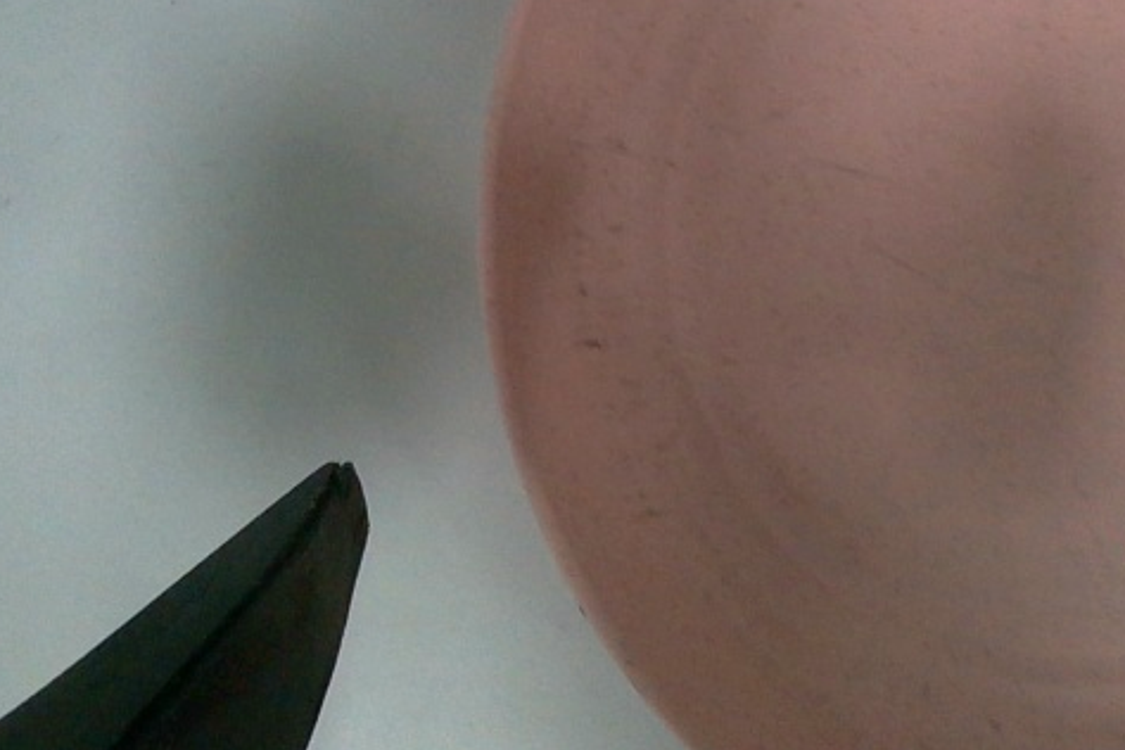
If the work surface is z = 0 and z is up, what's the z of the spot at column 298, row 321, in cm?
about 0.0 cm

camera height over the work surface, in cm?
about 16.5 cm

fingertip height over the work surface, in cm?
about 6.3 cm

